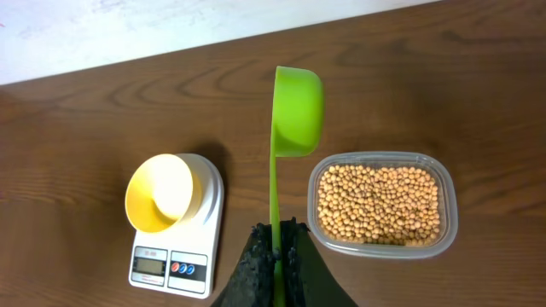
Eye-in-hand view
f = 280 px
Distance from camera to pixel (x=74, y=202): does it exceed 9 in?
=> yes
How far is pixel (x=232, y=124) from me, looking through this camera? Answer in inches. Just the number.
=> 20.1
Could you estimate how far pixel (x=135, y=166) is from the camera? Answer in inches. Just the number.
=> 21.7
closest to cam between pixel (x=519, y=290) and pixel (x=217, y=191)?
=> pixel (x=519, y=290)
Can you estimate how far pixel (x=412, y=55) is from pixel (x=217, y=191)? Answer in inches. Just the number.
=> 15.1
